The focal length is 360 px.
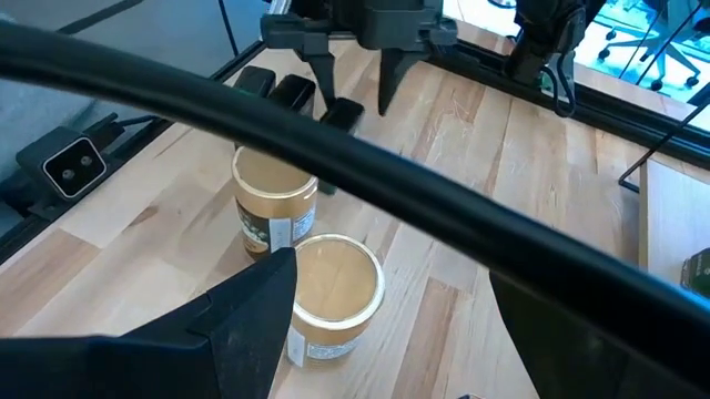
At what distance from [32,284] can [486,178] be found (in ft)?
1.464

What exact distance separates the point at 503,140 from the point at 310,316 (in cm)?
39.9

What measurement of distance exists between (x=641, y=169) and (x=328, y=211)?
393 mm

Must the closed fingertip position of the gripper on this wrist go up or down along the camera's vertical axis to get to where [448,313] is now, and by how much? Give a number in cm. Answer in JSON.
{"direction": "down", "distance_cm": 8.2}

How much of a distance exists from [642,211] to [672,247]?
0.051 metres

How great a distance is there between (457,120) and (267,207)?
0.344 meters

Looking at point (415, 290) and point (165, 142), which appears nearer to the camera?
point (415, 290)

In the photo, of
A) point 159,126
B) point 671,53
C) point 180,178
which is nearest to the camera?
point 180,178

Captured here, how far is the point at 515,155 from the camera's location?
47.5 centimetres

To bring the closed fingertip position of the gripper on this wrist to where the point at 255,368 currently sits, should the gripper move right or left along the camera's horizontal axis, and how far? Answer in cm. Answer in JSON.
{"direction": "left", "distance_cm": 3.3}

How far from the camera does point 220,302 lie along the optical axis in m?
0.070

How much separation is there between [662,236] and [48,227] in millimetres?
580

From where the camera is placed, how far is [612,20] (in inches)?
105.57

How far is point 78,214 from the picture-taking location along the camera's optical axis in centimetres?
31.6

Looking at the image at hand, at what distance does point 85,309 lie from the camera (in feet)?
0.890

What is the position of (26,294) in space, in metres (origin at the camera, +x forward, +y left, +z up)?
(0.271, 0.255, -0.070)

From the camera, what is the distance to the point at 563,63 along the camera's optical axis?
56.1cm

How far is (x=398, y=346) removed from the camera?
0.297m

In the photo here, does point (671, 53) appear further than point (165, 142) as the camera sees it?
Yes

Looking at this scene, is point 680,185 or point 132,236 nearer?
point 132,236

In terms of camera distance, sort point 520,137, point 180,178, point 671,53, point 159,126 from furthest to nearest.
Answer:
1. point 671,53
2. point 520,137
3. point 159,126
4. point 180,178

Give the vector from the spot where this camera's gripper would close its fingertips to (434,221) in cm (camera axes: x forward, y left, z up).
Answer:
(-6.1, 0.1, 1.6)

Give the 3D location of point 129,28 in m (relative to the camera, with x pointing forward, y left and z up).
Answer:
(1.734, 1.135, 0.846)

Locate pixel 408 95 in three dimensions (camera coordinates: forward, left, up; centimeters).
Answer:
(51.3, -6.7, 15.1)

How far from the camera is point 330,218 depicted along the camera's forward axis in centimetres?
36.2

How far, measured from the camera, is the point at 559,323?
75 mm

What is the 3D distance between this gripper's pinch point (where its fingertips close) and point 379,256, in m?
0.239
